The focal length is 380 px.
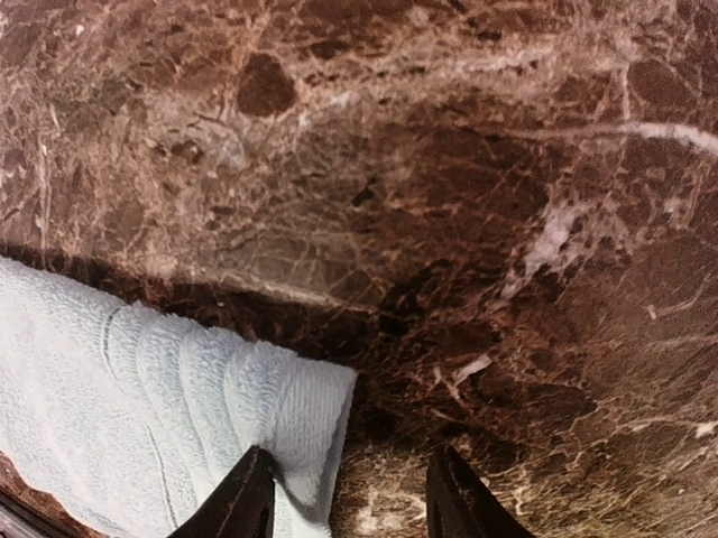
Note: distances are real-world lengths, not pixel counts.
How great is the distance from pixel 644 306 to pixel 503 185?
0.051m

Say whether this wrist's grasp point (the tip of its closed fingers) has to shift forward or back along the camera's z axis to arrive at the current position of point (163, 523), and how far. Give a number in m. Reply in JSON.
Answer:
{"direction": "forward", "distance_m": 0.039}

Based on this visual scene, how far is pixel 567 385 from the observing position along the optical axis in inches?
3.52

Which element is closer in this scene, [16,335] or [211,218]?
[211,218]

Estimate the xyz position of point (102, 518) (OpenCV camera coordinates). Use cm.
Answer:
(-13.1, 13.2, 14.6)

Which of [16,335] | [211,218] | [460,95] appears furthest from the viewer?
[16,335]

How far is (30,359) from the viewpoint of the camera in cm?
12.3

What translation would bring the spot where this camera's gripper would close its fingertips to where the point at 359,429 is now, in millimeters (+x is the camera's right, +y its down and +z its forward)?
(3, -5, 12)

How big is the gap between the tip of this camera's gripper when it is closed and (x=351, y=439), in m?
0.014

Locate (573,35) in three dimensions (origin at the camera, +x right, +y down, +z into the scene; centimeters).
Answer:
(5.2, -5.4, 6.7)

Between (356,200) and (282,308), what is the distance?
0.114 ft

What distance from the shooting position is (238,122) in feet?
0.292

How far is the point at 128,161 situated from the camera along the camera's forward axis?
98mm

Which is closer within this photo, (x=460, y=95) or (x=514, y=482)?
(x=460, y=95)

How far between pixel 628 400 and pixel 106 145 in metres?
0.175

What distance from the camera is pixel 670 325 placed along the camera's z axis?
79mm

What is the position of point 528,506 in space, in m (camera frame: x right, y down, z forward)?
(0.061, 0.079, 0.103)

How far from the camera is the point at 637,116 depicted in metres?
0.069

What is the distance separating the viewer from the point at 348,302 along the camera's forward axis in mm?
96

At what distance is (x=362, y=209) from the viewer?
0.292 feet

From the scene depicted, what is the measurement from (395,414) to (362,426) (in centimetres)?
1.1

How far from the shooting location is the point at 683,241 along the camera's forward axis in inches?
2.87

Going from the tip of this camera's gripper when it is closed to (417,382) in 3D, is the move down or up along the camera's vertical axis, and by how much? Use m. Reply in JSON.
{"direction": "up", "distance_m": 0.022}

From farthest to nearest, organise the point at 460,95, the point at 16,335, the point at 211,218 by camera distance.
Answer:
the point at 16,335, the point at 211,218, the point at 460,95

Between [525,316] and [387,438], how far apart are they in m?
0.053

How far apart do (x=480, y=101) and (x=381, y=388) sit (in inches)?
3.01

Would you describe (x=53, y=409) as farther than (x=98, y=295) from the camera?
Yes
